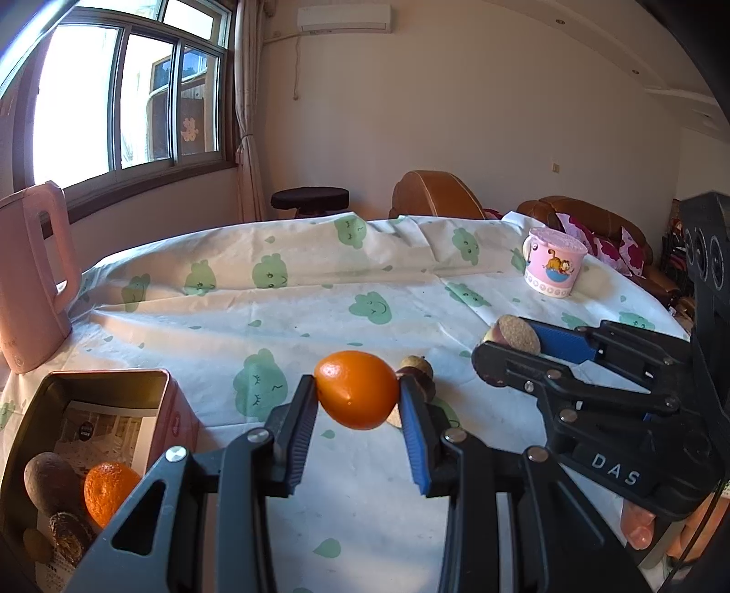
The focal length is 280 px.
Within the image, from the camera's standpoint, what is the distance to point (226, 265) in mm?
319

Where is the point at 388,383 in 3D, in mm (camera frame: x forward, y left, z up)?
(110, -13, -29)

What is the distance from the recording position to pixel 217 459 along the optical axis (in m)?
0.069

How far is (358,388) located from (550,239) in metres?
0.389

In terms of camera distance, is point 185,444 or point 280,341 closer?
point 185,444

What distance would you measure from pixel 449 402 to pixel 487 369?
73 millimetres

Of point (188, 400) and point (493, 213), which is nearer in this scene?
point (188, 400)

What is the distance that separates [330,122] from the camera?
197.1 cm

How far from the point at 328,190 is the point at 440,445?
218.4cm

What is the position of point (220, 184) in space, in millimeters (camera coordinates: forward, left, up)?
(1730, 1009, 947)

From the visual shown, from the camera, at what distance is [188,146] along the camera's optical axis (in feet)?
4.615

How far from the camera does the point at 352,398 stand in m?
0.104

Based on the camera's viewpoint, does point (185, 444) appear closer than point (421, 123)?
Yes

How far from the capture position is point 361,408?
104mm

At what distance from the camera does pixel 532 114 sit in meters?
1.716

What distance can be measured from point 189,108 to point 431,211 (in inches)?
69.63

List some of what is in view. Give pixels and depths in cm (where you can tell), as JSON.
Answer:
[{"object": "orange", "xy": [356, 396], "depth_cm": 10.4}, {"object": "tin", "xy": [104, 379]}, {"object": "table", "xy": [319, 301], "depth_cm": 31.0}]

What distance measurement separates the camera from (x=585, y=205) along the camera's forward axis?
6.212 feet
